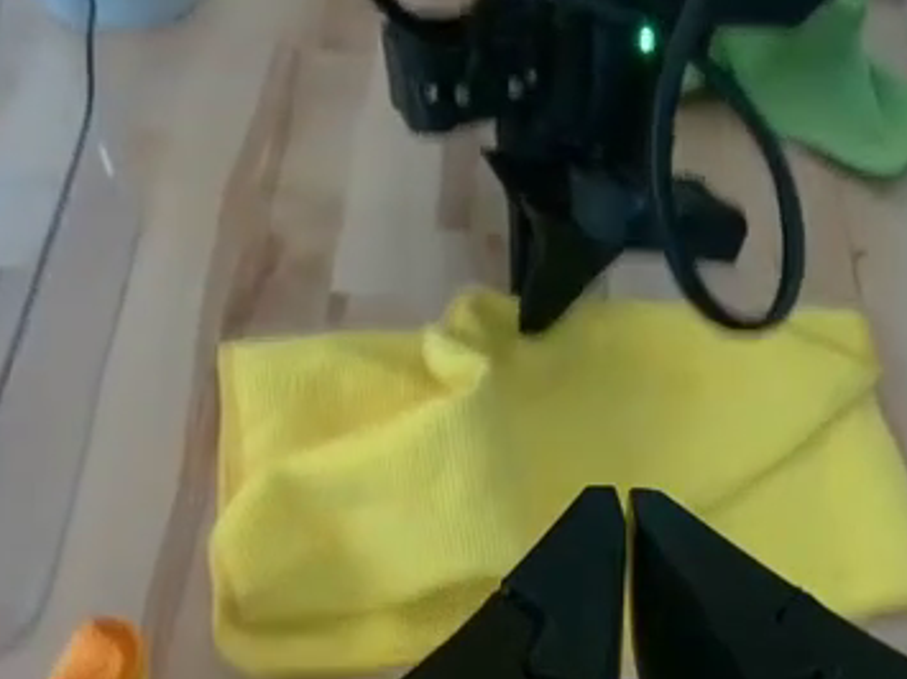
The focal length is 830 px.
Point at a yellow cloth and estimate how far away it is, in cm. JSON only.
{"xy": [415, 442], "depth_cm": 31.8}
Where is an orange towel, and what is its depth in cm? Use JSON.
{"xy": [100, 667], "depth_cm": 24.2}
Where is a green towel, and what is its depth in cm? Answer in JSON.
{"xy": [839, 105], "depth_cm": 48.1}
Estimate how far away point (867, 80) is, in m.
0.488
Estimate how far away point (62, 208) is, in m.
0.386
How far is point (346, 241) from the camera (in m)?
0.398
